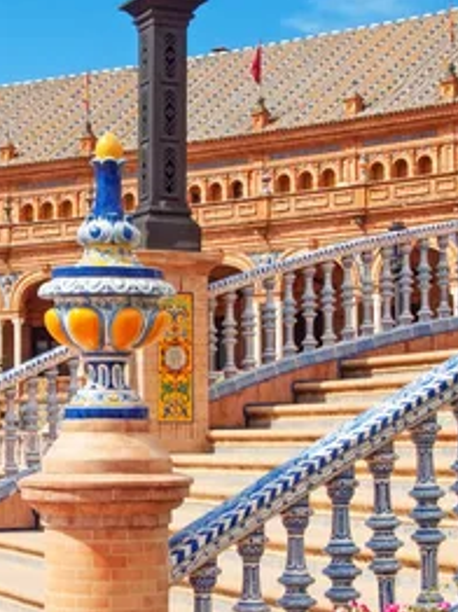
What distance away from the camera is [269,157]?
5235 cm

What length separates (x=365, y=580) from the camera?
7.01 metres

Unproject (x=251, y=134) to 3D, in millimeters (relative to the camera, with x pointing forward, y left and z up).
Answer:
(52446, -768, 6052)

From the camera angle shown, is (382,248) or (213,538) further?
(382,248)

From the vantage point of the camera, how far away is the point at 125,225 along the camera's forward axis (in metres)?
5.36

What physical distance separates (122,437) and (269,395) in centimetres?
676

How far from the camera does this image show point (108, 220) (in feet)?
17.5

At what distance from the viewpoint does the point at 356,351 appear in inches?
484

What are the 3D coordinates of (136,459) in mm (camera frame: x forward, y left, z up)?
(5055, 316, -525)

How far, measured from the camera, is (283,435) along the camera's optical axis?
10.4 m

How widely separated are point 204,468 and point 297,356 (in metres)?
2.00

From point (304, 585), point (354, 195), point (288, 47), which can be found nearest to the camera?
point (304, 585)

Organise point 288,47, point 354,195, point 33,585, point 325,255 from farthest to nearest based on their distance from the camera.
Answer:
1. point 288,47
2. point 354,195
3. point 325,255
4. point 33,585

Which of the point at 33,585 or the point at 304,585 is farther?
the point at 33,585

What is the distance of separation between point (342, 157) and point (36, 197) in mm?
12515

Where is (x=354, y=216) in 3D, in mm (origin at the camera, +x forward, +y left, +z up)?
(45401, -3780, 2729)

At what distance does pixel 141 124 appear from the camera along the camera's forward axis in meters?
10.4

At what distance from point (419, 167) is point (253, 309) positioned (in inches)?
1452

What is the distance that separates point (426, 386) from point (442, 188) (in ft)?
129

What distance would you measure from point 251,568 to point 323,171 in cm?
4641

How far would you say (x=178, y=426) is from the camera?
10863mm

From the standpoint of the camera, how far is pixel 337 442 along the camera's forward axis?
17.5ft
